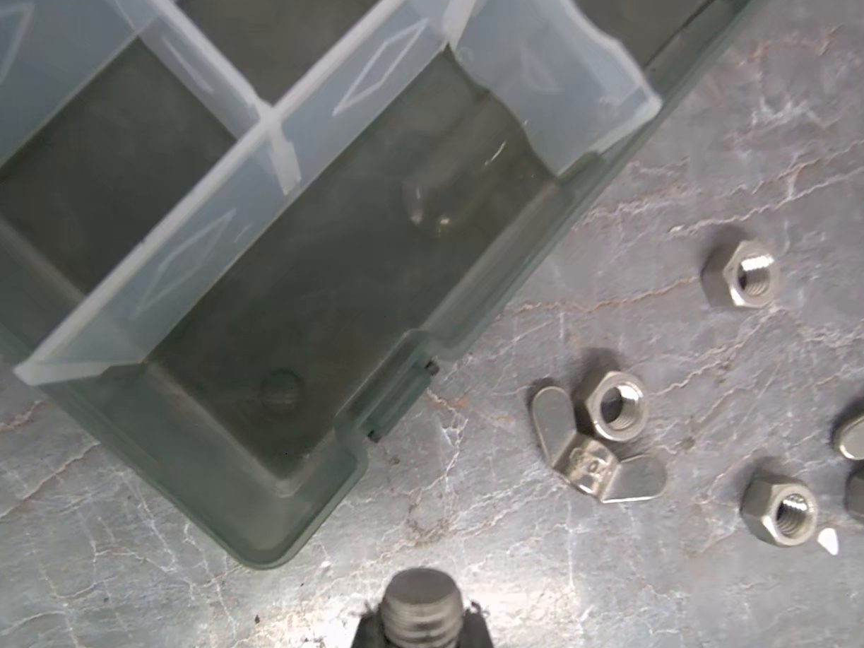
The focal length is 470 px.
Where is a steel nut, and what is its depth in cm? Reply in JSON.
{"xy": [743, 268], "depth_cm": 18.9}
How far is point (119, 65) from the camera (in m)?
0.146
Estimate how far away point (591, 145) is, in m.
0.146
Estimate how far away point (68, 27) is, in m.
0.125
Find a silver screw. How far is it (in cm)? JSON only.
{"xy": [423, 603], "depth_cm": 7.6}
